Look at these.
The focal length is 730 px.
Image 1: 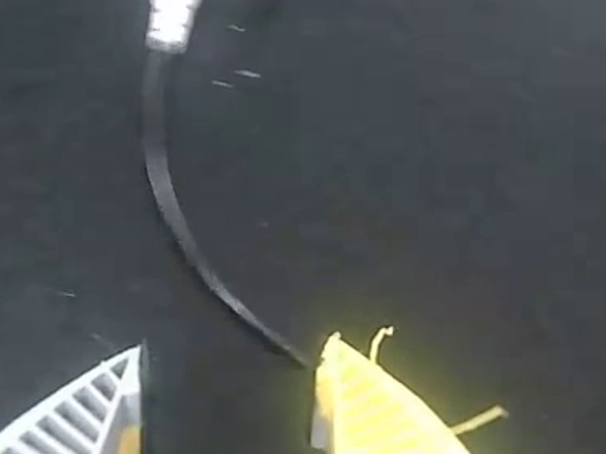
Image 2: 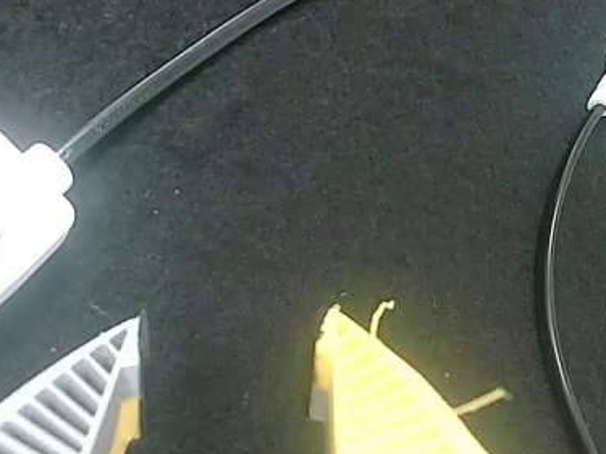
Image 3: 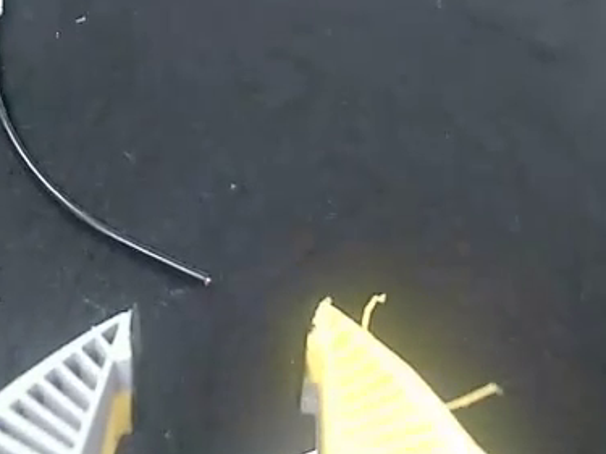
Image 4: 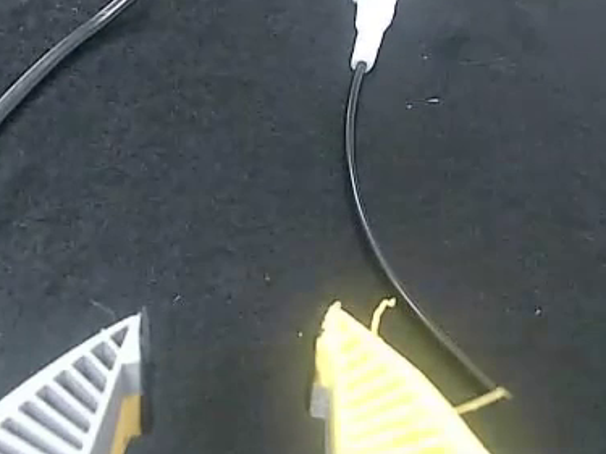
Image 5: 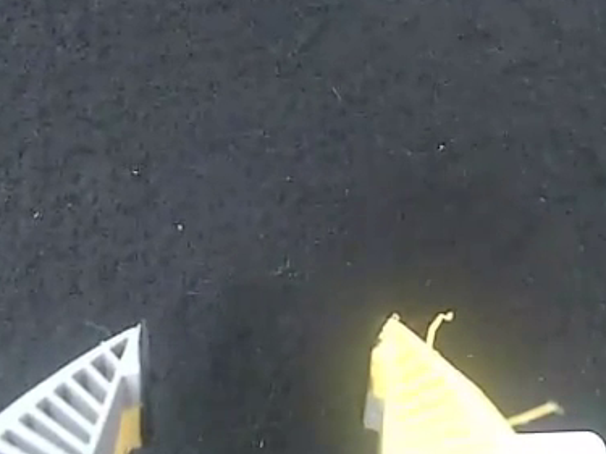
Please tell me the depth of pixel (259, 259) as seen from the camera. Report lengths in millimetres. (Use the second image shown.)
178
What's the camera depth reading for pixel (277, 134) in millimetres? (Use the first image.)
247
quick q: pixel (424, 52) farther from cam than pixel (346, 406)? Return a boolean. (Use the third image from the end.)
true
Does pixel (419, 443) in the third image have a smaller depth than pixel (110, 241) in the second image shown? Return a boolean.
true
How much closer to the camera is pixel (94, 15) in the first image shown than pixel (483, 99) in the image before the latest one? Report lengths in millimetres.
45
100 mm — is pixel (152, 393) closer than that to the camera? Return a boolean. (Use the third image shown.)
false
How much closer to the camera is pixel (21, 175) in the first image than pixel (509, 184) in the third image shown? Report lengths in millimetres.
60
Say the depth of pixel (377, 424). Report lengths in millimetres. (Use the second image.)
106
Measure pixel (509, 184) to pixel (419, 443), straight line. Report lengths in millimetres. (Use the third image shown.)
183
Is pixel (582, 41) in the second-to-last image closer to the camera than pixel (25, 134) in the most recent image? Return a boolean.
false
